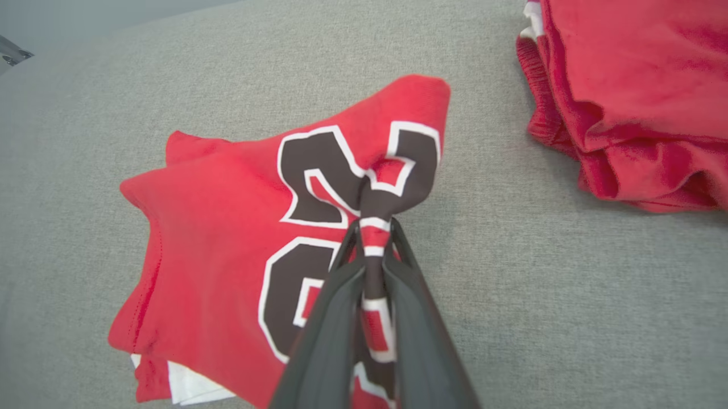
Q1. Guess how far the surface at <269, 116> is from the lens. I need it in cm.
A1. 23.0 cm, roughly.

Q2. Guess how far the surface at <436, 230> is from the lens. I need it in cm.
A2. 17.5 cm, roughly.

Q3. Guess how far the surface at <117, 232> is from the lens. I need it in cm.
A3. 22.8 cm, roughly.

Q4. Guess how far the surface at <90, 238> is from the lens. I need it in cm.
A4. 23.3 cm, roughly.

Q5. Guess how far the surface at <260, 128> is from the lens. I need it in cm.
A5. 22.8 cm, roughly.

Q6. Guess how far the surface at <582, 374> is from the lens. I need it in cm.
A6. 14.1 cm, roughly.

